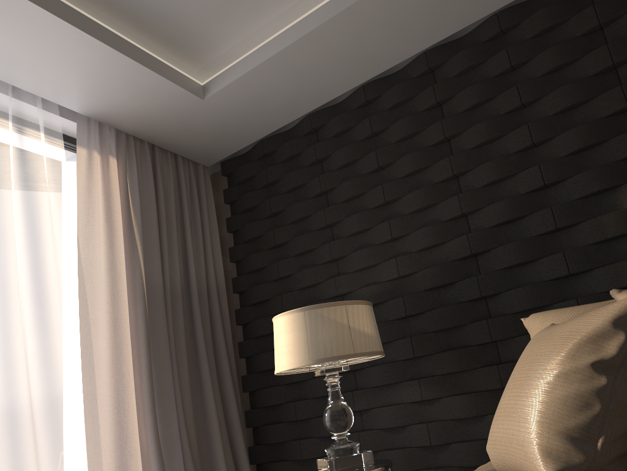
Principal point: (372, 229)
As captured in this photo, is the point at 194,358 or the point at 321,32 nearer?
the point at 321,32

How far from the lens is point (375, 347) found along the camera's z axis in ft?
7.09

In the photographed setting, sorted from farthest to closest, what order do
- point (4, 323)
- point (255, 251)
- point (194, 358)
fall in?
point (255, 251)
point (194, 358)
point (4, 323)

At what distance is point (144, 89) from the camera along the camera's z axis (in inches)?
107

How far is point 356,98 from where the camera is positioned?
9.90ft

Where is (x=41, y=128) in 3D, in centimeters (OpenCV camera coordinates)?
(-159, -49, 259)

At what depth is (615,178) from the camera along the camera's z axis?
218 centimetres

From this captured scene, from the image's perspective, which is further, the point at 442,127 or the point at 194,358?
the point at 194,358

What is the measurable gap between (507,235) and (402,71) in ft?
3.56

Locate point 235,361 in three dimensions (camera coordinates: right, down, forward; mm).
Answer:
(-861, 821, 3372)

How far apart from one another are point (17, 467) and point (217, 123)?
1.92 m

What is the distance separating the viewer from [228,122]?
10.3 feet

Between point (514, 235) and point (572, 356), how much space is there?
1.29 meters

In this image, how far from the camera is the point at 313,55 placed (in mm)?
2674

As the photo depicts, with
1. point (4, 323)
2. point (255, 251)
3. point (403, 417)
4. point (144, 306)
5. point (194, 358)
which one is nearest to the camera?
point (4, 323)

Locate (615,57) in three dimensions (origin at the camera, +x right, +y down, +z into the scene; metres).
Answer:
(1.01, -0.71, 2.24)

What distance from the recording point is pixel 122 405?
2529mm

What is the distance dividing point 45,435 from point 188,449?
68cm

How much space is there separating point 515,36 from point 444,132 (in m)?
0.55

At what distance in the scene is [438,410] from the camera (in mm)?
2495

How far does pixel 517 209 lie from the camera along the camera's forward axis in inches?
94.0

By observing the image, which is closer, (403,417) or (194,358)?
(403,417)

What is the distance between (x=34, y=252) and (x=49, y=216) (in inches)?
7.2
